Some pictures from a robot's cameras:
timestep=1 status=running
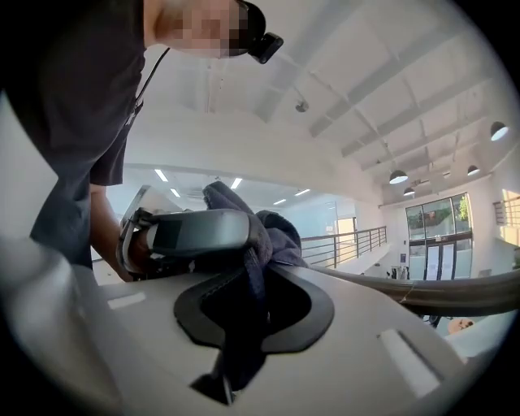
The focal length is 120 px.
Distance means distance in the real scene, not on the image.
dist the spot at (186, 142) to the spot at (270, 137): 1.81 m
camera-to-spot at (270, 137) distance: 2.62 m
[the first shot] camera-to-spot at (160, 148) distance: 1.74 m
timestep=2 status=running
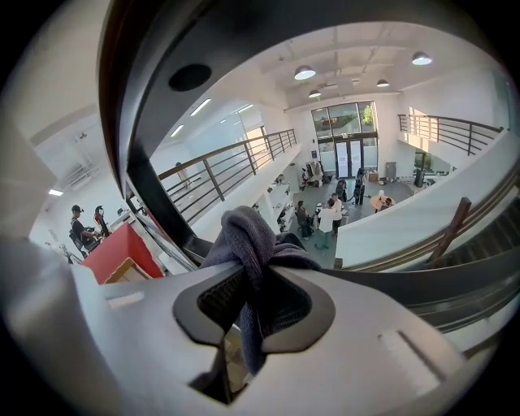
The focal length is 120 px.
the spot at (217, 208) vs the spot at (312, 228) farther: The spot at (312, 228)
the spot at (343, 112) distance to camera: 4.64 m
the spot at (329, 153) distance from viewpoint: 6.26 m
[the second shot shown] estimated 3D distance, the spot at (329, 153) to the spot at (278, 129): 3.57 m
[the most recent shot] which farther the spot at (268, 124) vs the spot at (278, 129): The spot at (278, 129)
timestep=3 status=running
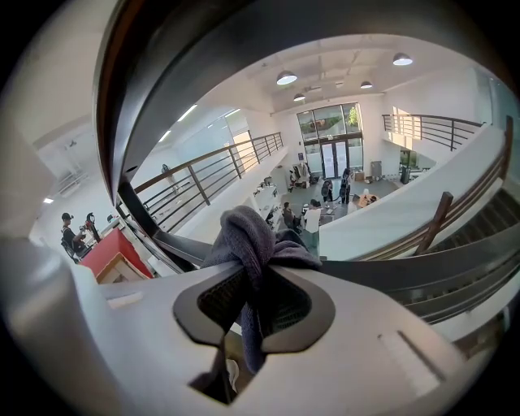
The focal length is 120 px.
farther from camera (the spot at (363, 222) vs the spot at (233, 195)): The spot at (233, 195)
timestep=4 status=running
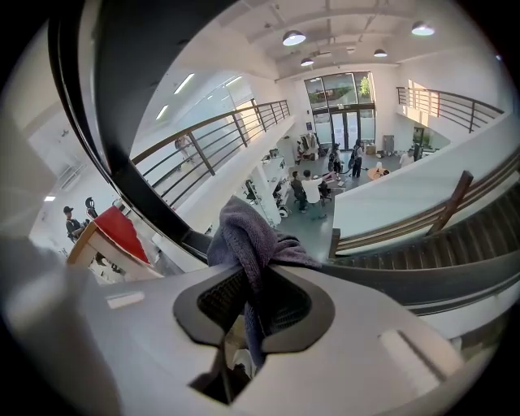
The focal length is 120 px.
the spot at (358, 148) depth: 3.68 m
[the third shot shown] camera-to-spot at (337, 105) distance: 4.70 m
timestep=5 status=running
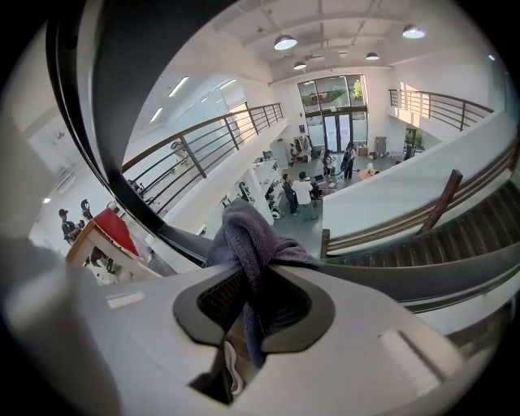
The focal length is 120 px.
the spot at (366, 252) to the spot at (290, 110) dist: 7.12 m
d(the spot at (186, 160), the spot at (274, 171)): 3.38 m
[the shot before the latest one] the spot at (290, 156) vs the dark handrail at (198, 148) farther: The spot at (290, 156)
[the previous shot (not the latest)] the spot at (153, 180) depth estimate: 1.25 m
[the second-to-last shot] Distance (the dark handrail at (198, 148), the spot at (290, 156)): 6.52 m
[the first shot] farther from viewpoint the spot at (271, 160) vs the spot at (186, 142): The spot at (271, 160)
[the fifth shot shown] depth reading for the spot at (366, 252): 2.03 m
